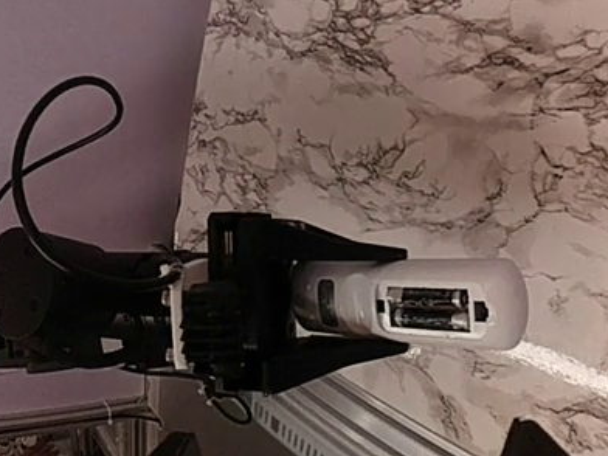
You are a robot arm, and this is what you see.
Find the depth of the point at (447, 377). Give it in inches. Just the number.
16.5
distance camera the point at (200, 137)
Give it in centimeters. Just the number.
72.2
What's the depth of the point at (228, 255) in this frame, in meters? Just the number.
0.281
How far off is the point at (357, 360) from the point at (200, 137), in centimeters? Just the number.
51.4
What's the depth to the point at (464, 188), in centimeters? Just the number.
40.6
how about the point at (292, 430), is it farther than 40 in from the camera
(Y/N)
N.
